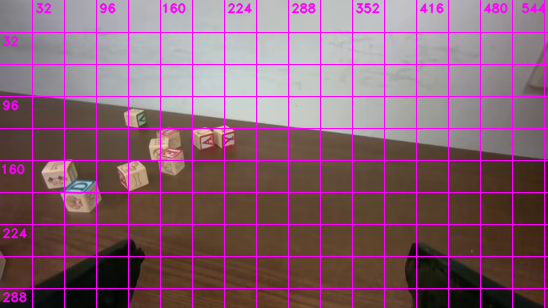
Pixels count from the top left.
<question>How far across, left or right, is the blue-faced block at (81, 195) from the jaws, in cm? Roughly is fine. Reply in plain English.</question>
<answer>Relative to the jaws, the side-to-side position of the blue-faced block at (81, 195) is 24 cm left.</answer>
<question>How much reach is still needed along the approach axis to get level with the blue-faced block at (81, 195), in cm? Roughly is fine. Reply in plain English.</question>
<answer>The forward offset of the blue-faced block at (81, 195) from the gripper's fingertips along the tool axis is 22 cm.</answer>
